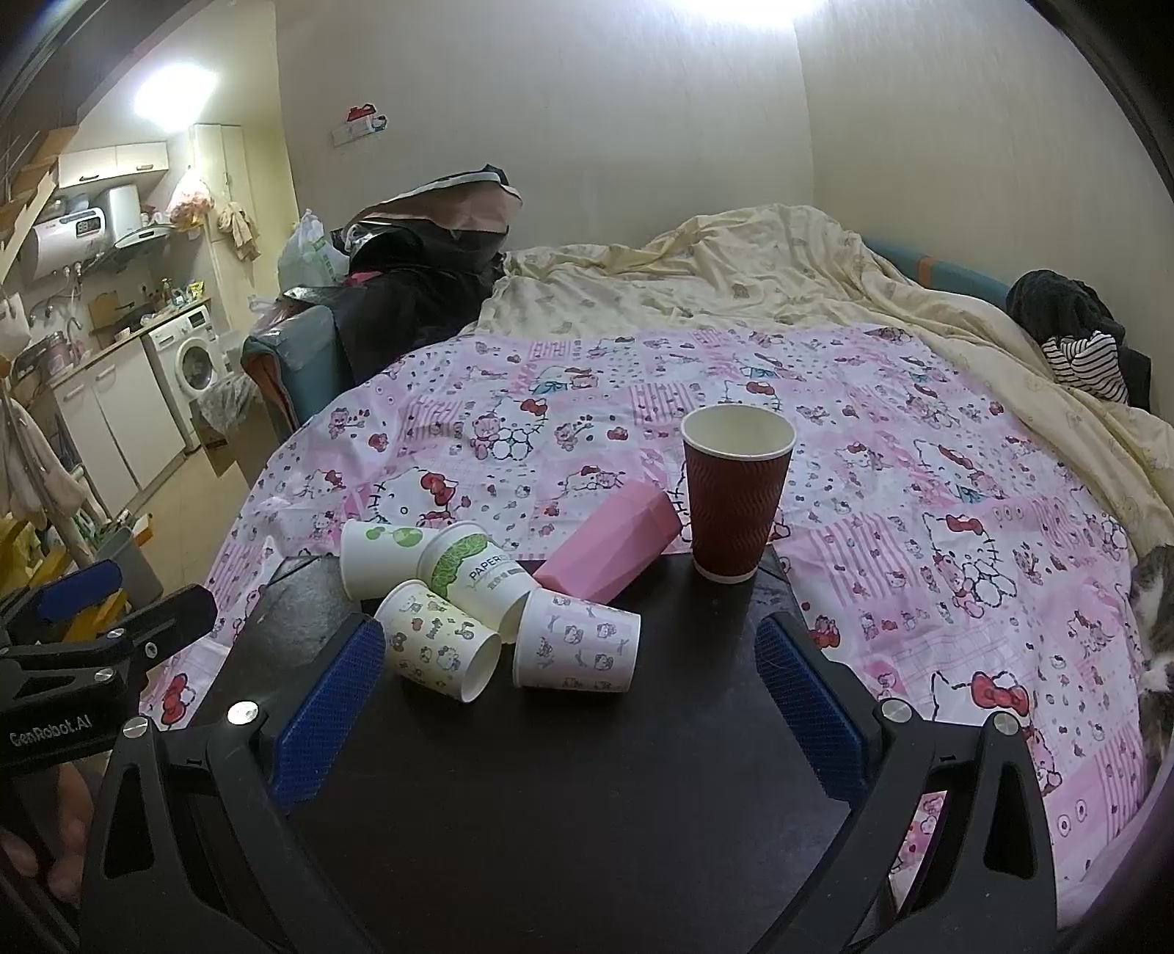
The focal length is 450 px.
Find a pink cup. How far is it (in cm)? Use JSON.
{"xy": [609, 547], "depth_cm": 33.3}
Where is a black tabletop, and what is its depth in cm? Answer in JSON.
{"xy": [588, 771], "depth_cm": 23.6}
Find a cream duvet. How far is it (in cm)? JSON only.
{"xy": [734, 279], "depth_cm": 117.6}
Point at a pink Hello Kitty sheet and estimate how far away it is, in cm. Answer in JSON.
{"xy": [918, 514], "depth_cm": 36.0}
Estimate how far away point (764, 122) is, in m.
1.181
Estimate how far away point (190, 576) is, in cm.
116.1
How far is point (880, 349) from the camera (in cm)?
71.5
